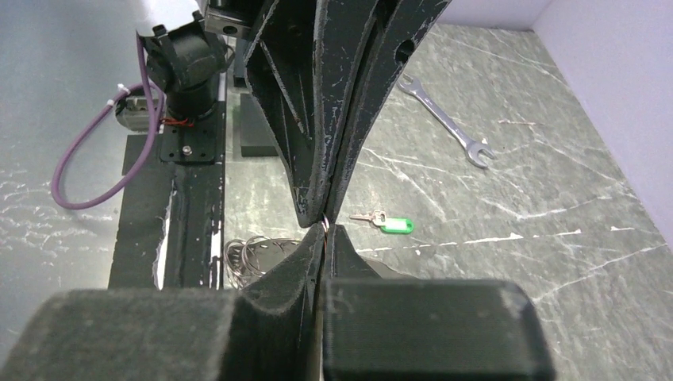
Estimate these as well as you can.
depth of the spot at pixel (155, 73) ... 41 centimeters.
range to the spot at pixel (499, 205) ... 54 centimeters.
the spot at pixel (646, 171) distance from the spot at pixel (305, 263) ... 74 centimeters.
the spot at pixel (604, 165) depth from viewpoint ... 63 centimeters.
